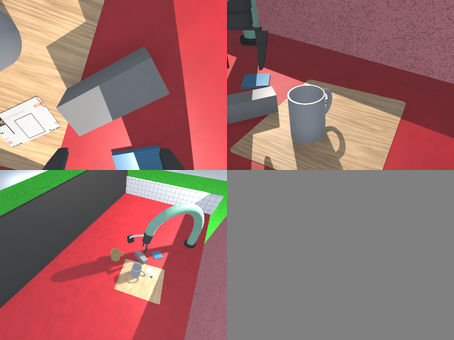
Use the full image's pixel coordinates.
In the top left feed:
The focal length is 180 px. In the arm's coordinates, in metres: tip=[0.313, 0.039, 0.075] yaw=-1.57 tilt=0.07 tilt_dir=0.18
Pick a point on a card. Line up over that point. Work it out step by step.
Card: at (26, 122)
Where the gripper would land: (114, 105)
Offset right in the picture: about -0.119 m
Offset up in the picture: about -0.055 m
Picture right, in the arm's axes = (cos(yaw), sin(yaw)) = (cos(-1.57), sin(-1.57)) = (0.001, -1.000)
Picture up, in the arm's axes = (-sin(yaw), cos(yaw)) = (1.000, 0.001)
Move = offset right * picture right + offset up * picture up = -0.119 * (0.001, -1.000) + (-0.055) * (1.000, 0.001) = (-0.055, 0.119) m
Goal = tip + move = (0.313, 0.039) + (-0.055, 0.119) = (0.258, 0.158) m
Distance to move = sqrt((-0.055)^2 + 0.119^2) = 0.131 m
Lined up before the move (within 0.02 m)? 0.131 >= 0.02, so no
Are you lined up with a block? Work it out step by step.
Block: at (112, 92)
Where the gripper would land: (114, 105)
Offset right in the picture: about -0.002 m
Offset up in the picture: about 0.015 m
Picture right, in the arm's axes = (cos(yaw), sin(yaw)) = (cos(-1.57), sin(-1.57)) = (0.001, -1.000)
Picture up, in the arm's axes = (-sin(yaw), cos(yaw)) = (1.000, 0.001)
Move = offset right * picture right + offset up * picture up = -0.002 * (0.001, -1.000) + 0.015 * (1.000, 0.001) = (0.015, 0.002) m
Goal = tip + move = (0.313, 0.039) + (0.015, 0.002) = (0.328, 0.041) m
Distance to move = sqrt(0.015^2 + 0.002^2) = 0.015 m
Lined up (within 0.02 m)? 0.015 < 0.02, so yes
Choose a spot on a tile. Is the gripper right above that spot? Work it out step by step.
Tile: at (138, 159)
Where the gripper would land: (114, 105)
Offset right in the picture: about 0.035 m
Offset up in the picture: about -0.114 m
Picture right, in the arm's axes = (cos(yaw), sin(yaw)) = (cos(-1.57), sin(-1.57)) = (0.001, -1.000)
Picture up, in the arm's axes = (-sin(yaw), cos(yaw)) = (1.000, 0.001)
Move = offset right * picture right + offset up * picture up = 0.035 * (0.001, -1.000) + (-0.114) * (1.000, 0.001) = (-0.114, -0.035) m
Goal = tip + move = (0.313, 0.039) + (-0.114, -0.035) = (0.199, 0.004) m
Distance to move = sqrt((-0.114)^2 + (-0.035)^2) = 0.119 m
Lined up (within 0.02 m)? 0.119 >= 0.02, so no
